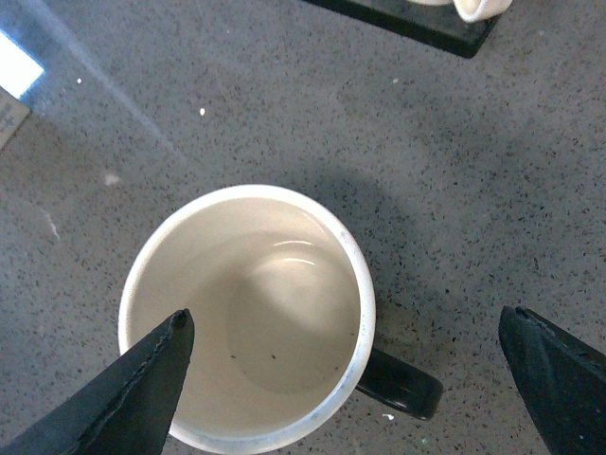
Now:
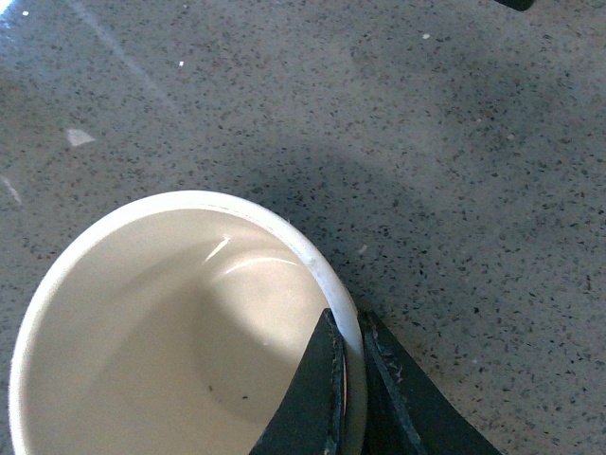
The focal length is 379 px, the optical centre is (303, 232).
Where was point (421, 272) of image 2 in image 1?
[401, 263]
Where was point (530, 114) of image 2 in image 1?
[481, 135]
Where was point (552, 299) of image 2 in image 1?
[508, 278]
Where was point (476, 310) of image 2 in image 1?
[447, 291]
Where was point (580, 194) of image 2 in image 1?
[525, 195]
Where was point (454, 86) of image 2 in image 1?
[419, 117]
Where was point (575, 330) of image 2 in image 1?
[528, 302]
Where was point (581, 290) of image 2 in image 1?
[531, 270]
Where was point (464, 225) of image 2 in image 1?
[433, 224]
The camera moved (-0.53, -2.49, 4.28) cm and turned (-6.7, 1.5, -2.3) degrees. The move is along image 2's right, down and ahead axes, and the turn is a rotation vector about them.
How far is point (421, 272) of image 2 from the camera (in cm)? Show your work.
Match in image 1: (401, 263)
Lens distortion: small
Without the rotation = (401, 263) rotated by (6.7, -1.5, 2.3) degrees = (390, 222)
Shift in y = 222 − 272 = -50 px
Pixels from centre = 222 − 232 = -10 px
Depth = (focal length × move down − pixels from centre × move ahead) / shift = (379 × (-2.49) − (-10) × 4.28) / (-50) = (-943.71 − (-42.8)) / (-50) = -900.91 / (-50) = 18.0 cm
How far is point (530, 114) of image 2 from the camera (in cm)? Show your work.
Match in image 1: (481, 135)
Lens distortion: small
Without the rotation = (481, 135) rotated by (6.7, -1.5, 2.3) degrees = (480, 95)
Shift in x = 480 − 530 = -50 px
Pixels from centre = 480 − 303 = 177 px
Depth = (focal length × move right − pixels from centre × move ahead) / shift = (379 × (-0.53) − 177 × 4.28) / (-50) = (-200.87 − 757.56) / (-50) = -958.43 / (-50) = 19.2 cm
